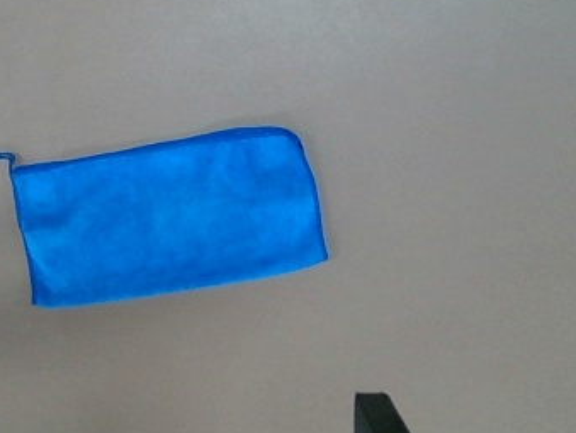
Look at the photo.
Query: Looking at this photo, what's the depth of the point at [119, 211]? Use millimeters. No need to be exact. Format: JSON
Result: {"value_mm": 637}
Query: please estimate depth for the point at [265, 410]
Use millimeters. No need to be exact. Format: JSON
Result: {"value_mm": 699}
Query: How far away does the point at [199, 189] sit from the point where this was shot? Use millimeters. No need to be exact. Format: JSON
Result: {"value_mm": 639}
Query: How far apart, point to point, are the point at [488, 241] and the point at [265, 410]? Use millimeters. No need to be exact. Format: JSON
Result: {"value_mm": 283}
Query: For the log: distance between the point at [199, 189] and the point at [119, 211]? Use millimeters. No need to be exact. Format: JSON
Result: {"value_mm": 82}
